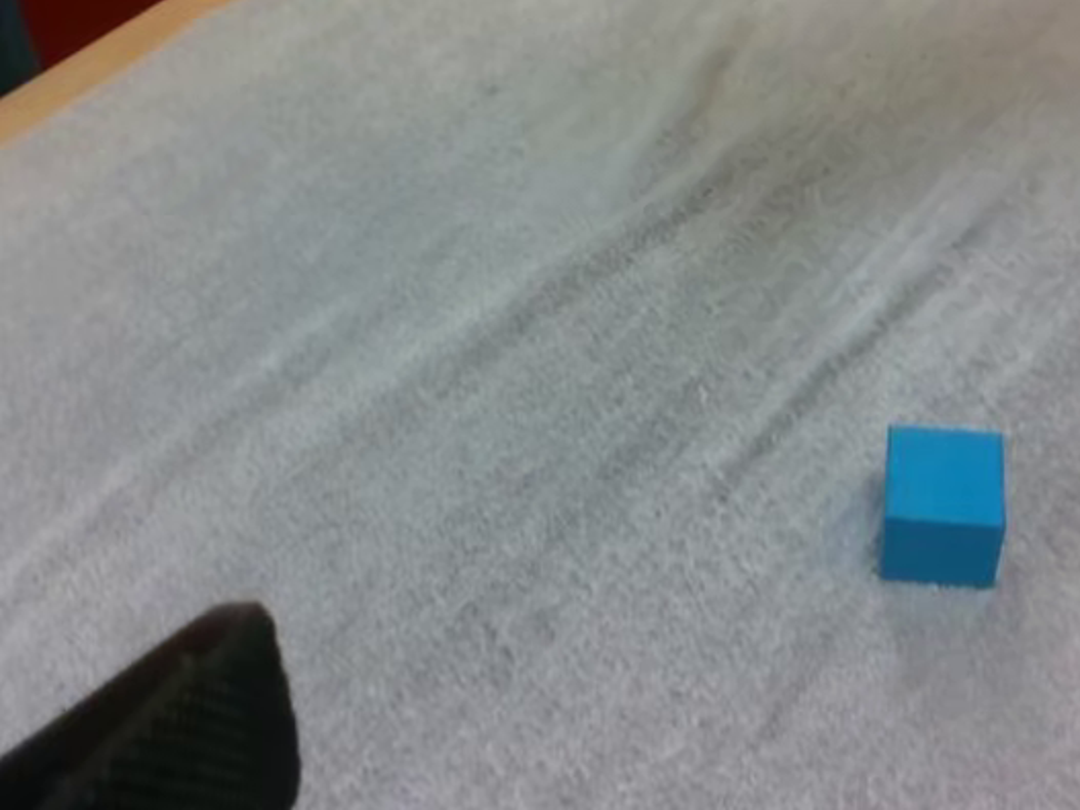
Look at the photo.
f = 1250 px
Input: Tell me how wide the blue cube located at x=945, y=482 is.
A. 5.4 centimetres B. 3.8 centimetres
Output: B
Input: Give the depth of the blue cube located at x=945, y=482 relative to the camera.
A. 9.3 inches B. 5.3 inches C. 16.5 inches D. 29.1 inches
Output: C
